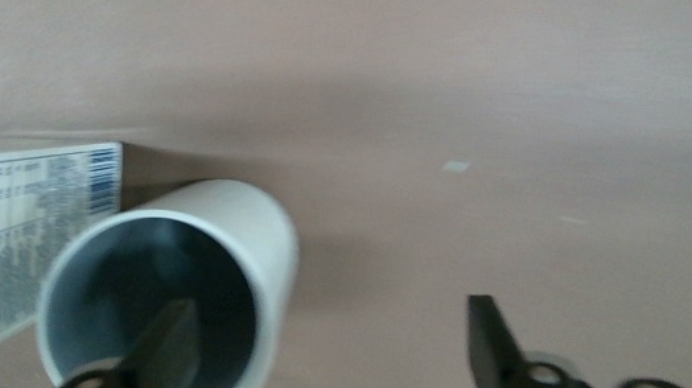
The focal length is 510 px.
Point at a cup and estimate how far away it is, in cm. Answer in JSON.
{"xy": [226, 267], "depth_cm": 25.6}
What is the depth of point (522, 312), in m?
0.28
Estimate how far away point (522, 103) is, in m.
0.27
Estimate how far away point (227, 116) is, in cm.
26.9
